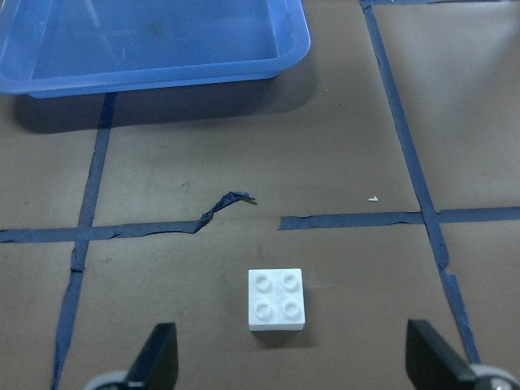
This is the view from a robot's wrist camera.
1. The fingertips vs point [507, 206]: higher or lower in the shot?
lower
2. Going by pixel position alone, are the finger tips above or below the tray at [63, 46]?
below
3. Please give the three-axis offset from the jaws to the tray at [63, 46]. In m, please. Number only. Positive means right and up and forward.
[-0.197, 0.174, 0.211]
